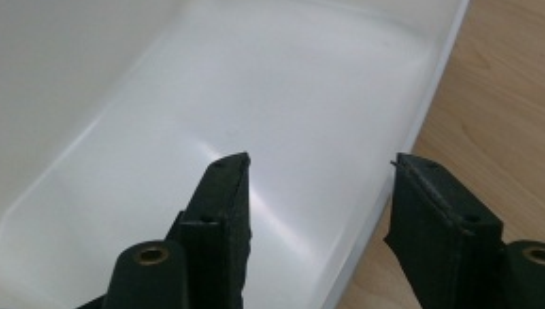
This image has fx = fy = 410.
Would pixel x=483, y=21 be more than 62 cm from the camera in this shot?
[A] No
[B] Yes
A
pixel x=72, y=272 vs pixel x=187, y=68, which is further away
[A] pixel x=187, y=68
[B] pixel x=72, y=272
A
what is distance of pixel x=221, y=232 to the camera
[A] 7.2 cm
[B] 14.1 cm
A
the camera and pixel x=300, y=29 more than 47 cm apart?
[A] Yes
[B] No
B
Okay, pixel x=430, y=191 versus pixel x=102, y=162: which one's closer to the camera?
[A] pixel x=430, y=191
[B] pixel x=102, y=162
A
